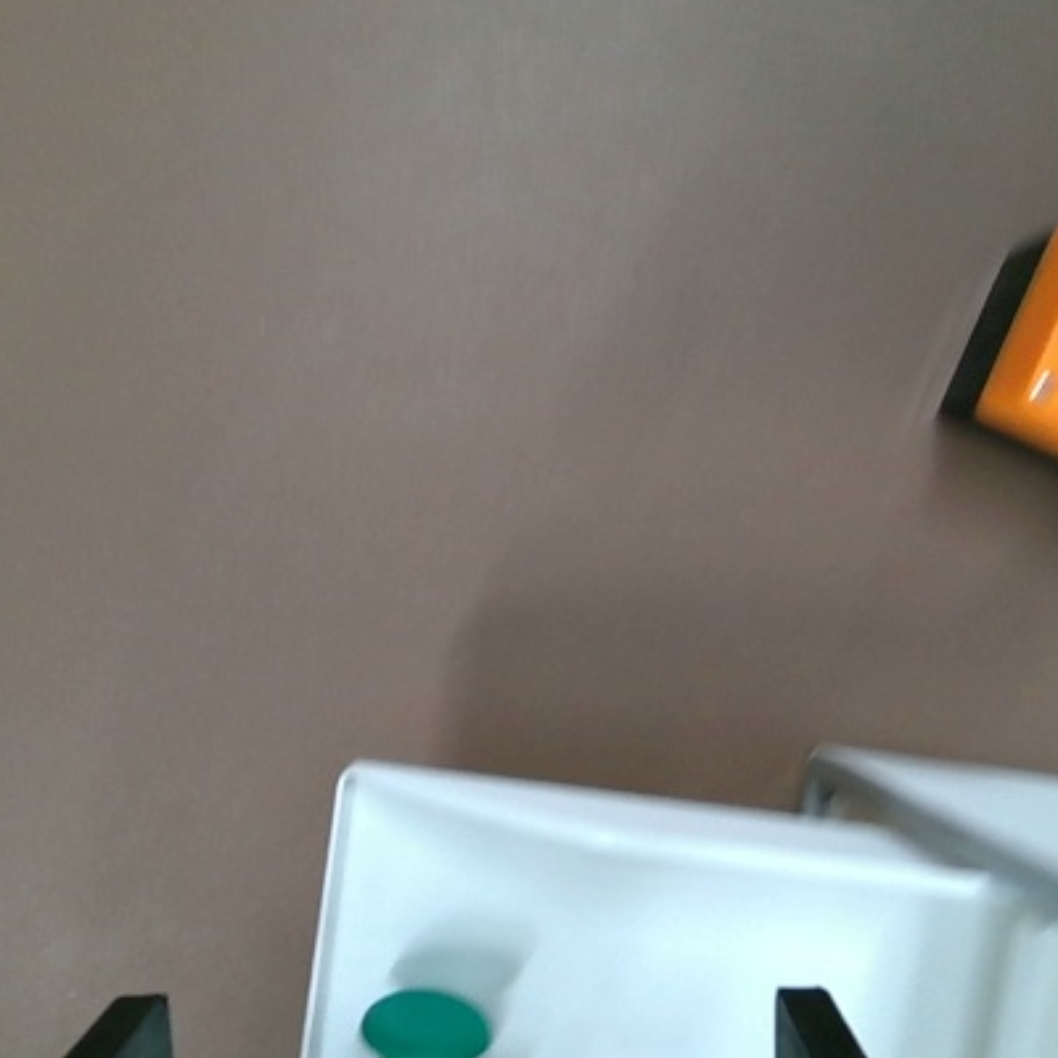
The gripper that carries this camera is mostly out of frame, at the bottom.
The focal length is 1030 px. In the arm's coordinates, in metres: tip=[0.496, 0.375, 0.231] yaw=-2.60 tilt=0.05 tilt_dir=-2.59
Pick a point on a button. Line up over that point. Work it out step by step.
Button: at (421, 1056)
Going straight down, the gripper lands at: (474, 724)
Error right in the image ≈ -0.017 m
Error up in the image ≈ -0.070 m
Image right, in the arm's axes = (cos(yaw), sin(yaw)) = (cos(-2.60), sin(-2.60)) = (-0.857, -0.516)
Image up, in the arm's axes = (-sin(yaw), cos(yaw)) = (0.516, -0.857)
Move = error right × image right + error up × image up = -0.017 × (-0.857, -0.516) + (-0.070) × (0.516, -0.857) = (-0.022, 0.069) m
Target = tip + move = (0.496, 0.375) + (-0.022, 0.069) = (0.474, 0.444) m
Distance to move = √((-0.022)² + 0.069²) = 0.072 m
Lined up before moving (within 0.02 m)? 0.072 ≥ 0.02, so no
